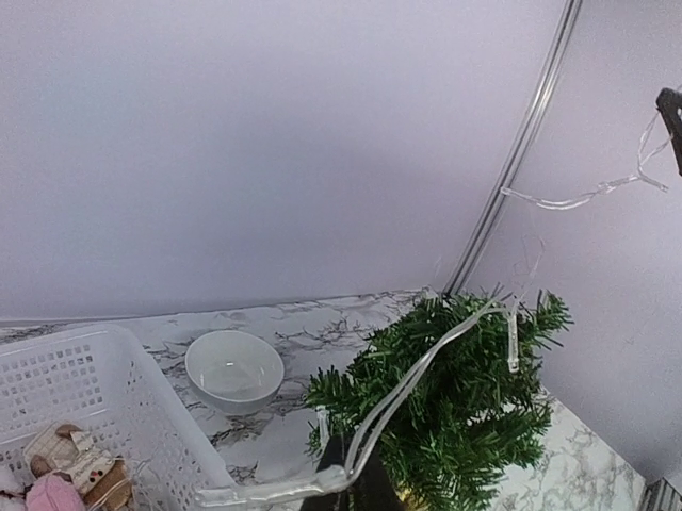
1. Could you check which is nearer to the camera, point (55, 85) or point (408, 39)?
point (55, 85)
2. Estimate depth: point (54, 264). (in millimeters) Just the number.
384
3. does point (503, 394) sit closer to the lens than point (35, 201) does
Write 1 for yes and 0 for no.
1
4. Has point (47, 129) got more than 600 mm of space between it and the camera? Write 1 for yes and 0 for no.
0
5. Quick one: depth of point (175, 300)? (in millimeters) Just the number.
527
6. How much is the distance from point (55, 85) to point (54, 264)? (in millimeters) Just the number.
240
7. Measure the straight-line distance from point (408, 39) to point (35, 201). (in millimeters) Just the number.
586
